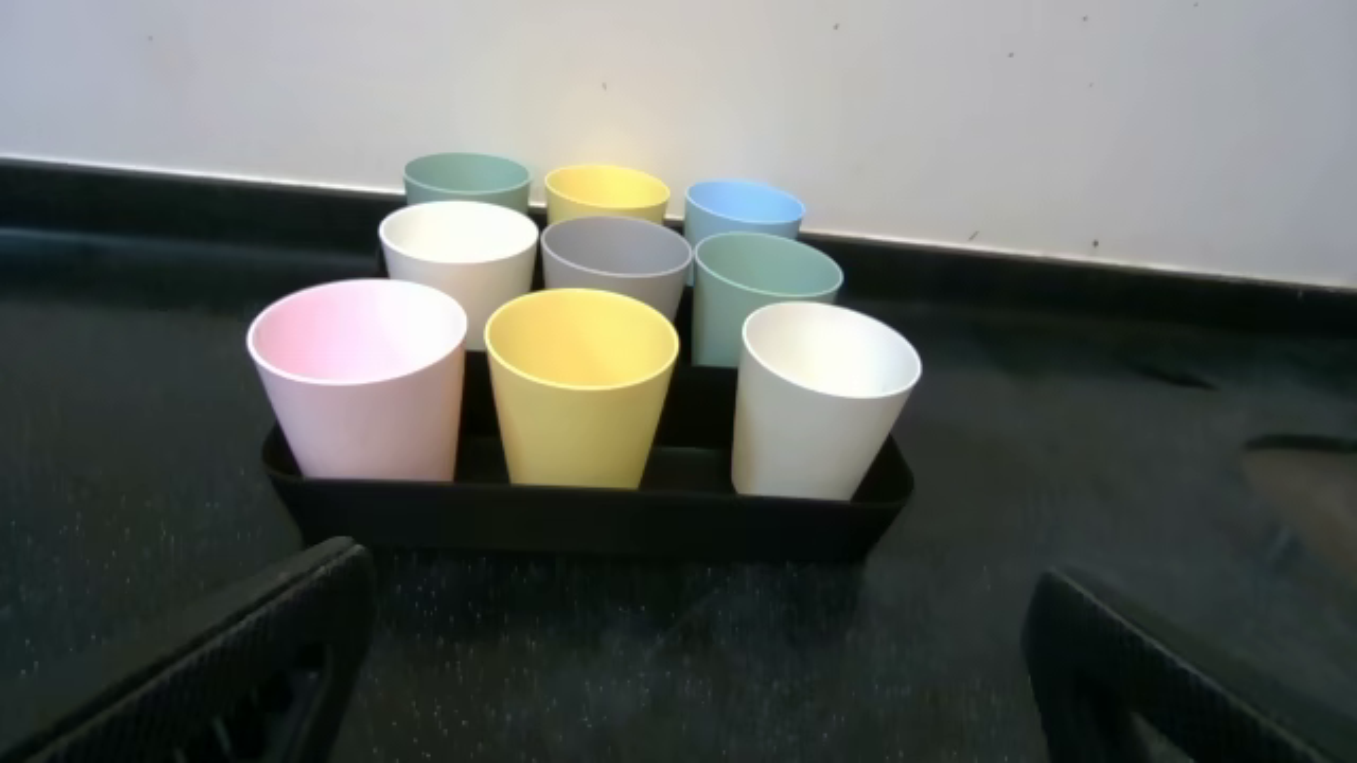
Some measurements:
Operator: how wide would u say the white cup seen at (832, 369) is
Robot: I'd estimate 6.6 centimetres.
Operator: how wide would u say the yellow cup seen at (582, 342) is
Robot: I'd estimate 6.7 centimetres.
